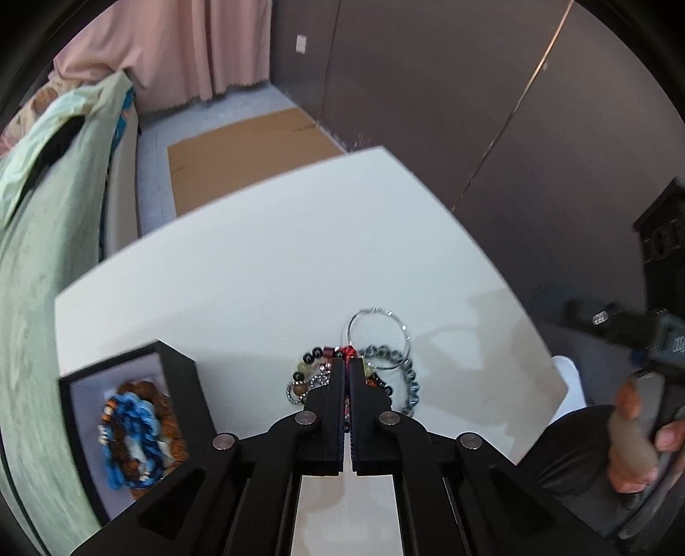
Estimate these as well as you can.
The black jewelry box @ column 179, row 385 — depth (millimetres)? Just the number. 127
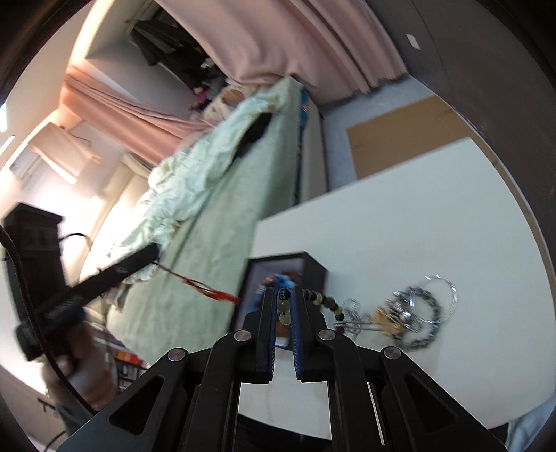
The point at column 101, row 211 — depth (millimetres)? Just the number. 1637
